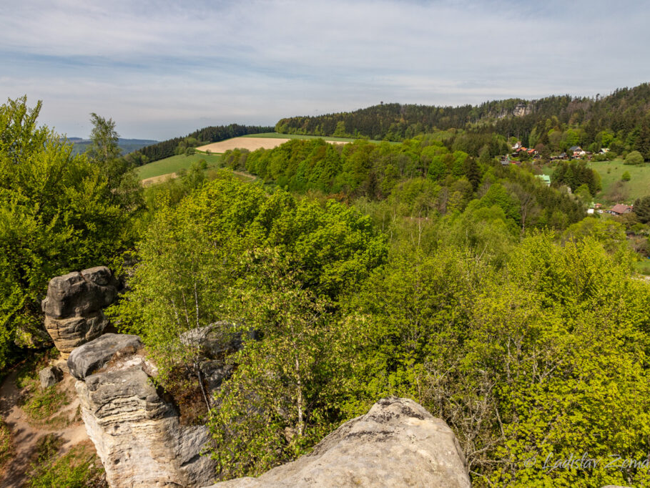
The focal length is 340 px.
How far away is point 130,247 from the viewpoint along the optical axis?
3532cm

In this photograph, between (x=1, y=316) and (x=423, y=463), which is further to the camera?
(x=1, y=316)

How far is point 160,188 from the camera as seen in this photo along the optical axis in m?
61.9

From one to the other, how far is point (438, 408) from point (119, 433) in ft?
52.0

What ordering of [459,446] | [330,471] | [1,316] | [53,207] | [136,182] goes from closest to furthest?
[330,471] < [459,446] < [1,316] < [53,207] < [136,182]

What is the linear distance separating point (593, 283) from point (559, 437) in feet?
58.3

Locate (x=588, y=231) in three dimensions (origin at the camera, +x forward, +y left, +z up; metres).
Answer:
(72.38, -56.73, 2.65)

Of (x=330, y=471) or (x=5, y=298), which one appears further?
(x=5, y=298)

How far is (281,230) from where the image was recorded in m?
34.5

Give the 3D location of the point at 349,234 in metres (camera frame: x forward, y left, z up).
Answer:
(38.39, -2.77, 1.07)

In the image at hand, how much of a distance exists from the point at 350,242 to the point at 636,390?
25.4m

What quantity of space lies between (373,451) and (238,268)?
11.5 meters

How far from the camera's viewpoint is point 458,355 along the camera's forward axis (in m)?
18.6

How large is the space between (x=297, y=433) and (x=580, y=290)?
24.8 m

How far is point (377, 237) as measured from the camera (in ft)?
145

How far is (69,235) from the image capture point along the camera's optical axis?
93.8 feet

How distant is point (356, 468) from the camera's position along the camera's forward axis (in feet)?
24.4

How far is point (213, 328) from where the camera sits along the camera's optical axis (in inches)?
720

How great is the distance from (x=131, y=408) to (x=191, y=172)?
184 ft

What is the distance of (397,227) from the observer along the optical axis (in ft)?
199

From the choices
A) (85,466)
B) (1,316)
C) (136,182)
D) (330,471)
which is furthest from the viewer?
(136,182)

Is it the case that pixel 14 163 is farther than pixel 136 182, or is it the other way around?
pixel 136 182

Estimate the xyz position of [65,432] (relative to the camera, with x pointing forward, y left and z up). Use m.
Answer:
(23.23, 17.36, -12.63)
